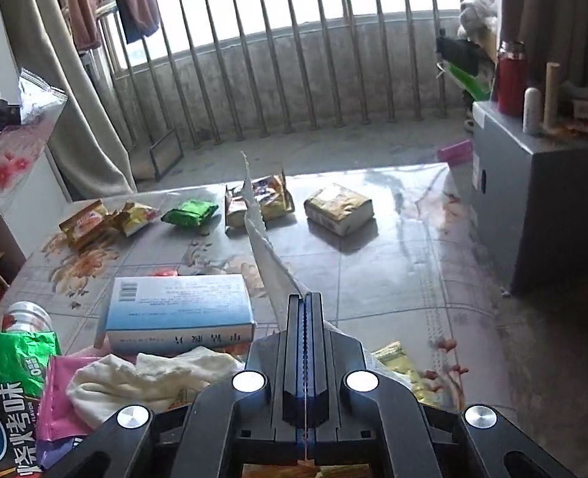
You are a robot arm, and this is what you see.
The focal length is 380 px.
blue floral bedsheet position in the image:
not found
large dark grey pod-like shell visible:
NO
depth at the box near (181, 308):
319 millimeters
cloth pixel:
(153, 380)
